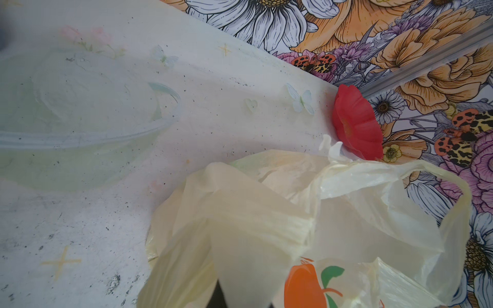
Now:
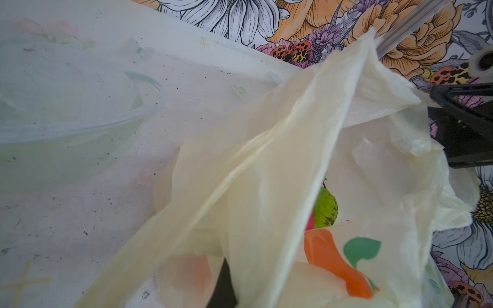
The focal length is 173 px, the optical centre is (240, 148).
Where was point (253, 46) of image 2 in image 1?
[274, 53]
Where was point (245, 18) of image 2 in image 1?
[271, 27]
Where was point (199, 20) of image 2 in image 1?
[224, 24]
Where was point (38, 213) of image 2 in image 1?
[74, 209]
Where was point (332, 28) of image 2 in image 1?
[361, 46]
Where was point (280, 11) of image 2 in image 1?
[308, 24]
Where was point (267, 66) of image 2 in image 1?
[286, 76]
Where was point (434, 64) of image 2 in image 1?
[462, 103]
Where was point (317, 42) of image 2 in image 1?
[343, 57]
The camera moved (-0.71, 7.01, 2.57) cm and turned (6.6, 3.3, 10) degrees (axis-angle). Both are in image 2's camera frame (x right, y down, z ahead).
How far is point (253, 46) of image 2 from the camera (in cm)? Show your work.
Same point in image 1: (274, 53)
Lens distortion: small, but non-square pixels can throw off triangulation
Depth ≈ 51.2 cm
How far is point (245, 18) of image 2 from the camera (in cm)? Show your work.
Same point in image 1: (271, 27)
Lens distortion: small, but non-square pixels can throw off triangulation
Depth ≈ 43.6 cm
